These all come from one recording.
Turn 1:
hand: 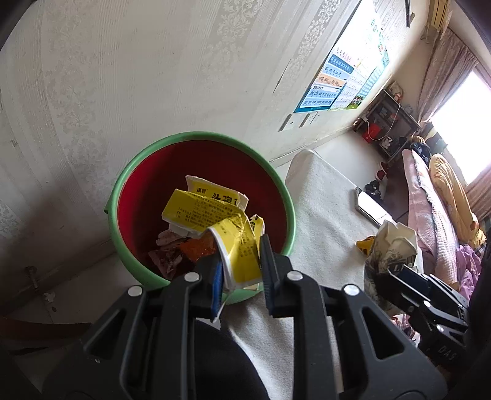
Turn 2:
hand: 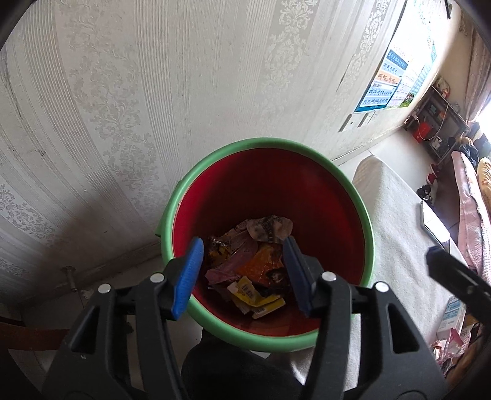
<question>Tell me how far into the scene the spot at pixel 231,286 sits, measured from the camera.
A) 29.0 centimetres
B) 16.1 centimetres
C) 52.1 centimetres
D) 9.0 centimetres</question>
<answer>A)</answer>
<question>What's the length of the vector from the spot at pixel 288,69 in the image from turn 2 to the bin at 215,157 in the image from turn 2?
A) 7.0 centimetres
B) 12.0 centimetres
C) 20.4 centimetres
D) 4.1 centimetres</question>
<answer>C)</answer>
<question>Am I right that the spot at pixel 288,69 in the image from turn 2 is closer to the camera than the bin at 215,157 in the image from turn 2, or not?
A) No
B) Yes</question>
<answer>A)</answer>
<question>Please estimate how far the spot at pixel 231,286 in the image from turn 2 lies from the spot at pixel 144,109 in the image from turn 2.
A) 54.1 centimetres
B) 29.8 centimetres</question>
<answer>B)</answer>
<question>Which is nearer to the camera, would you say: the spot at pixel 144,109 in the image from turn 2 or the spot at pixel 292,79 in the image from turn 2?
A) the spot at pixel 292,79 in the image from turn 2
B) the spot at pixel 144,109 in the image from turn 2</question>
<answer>B)</answer>
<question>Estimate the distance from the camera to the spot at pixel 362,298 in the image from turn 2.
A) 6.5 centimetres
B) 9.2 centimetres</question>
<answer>A)</answer>
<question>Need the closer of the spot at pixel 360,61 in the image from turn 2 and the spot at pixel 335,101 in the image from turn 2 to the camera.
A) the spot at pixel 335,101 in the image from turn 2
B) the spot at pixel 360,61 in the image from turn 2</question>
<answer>B)</answer>
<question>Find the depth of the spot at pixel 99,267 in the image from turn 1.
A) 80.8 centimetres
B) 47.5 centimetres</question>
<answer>B)</answer>
